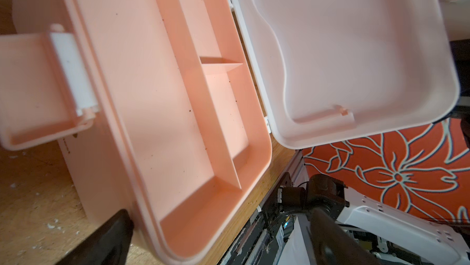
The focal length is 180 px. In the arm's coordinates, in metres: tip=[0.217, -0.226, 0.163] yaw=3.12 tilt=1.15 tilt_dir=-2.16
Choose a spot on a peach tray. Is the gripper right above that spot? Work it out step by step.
Peach tray: at (145, 88)
Where the gripper would land: (112, 210)
Gap right in the image ≈ -0.035 m, ignoring height (the point only appears right of the landing spot because of the viewpoint)
Gap up in the image ≈ 0.076 m
Image right, in the arm's axes = (cos(yaw), sin(yaw)) = (cos(3.12), sin(3.12)) = (-1.000, 0.022)
Image up, in the arm's axes = (-sin(yaw), cos(yaw)) = (-0.022, -1.000)
Move = gap right · image right + gap up · image up = -0.035 · (-1.000, 0.022) + 0.076 · (-0.022, -1.000) = (0.033, -0.077) m
Goal = tip + move = (0.217, -0.226) + (0.033, -0.077) = (0.250, -0.303) m
Distance to move = √(0.033² + (-0.077)²) = 0.084 m
Lined up (within 0.02 m)? 0.084 ≥ 0.02, so no
